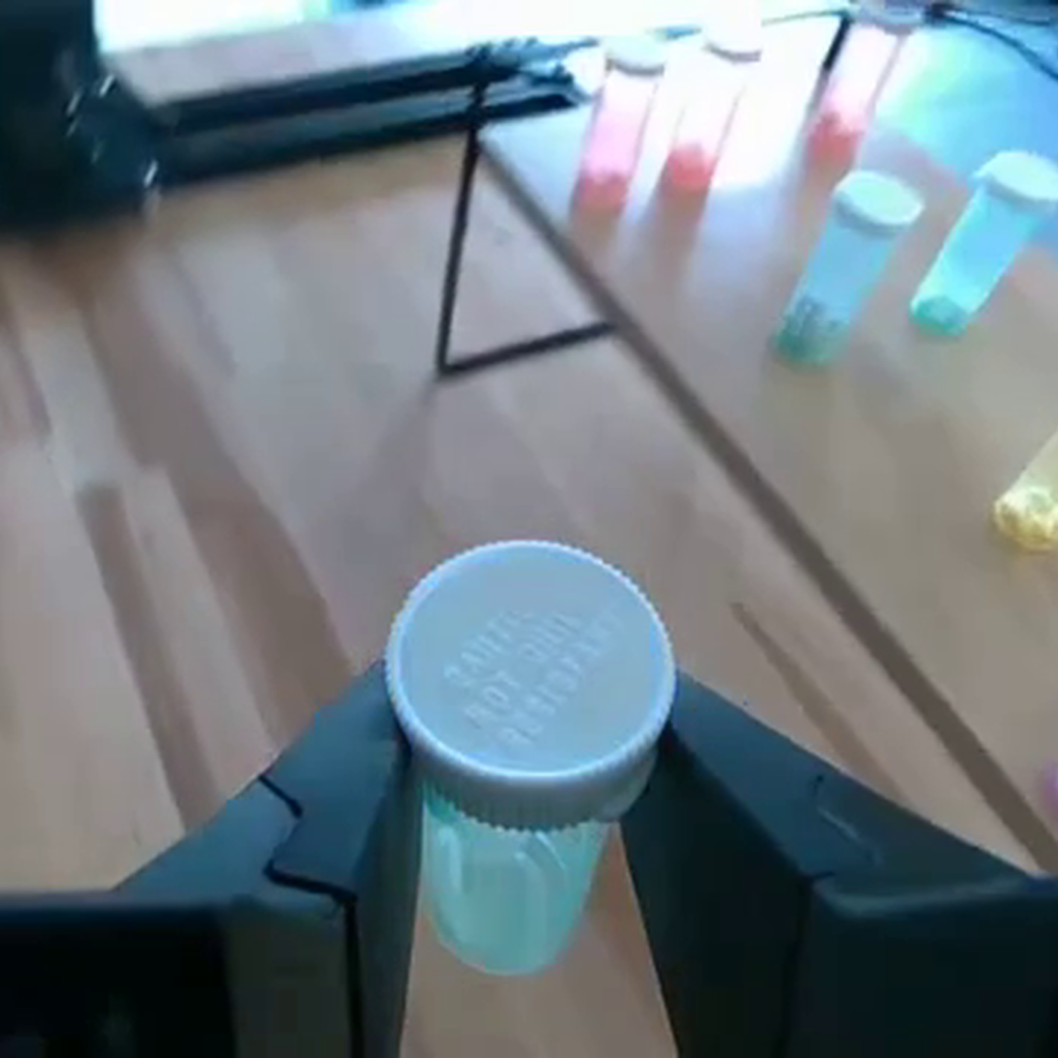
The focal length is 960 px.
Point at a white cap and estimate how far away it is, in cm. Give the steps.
Pixel: (527, 642)
Edge pixels: (389, 684), (674, 684)
Size in the image = 674 - 389 = 285 px
True size ≈ 2.7 cm
Depth = focal length × true size / size in the image = 960 × 2.7 / 285 = 9.1 cm
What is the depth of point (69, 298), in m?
0.540
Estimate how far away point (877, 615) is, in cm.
28.0
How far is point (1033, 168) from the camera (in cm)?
32.0
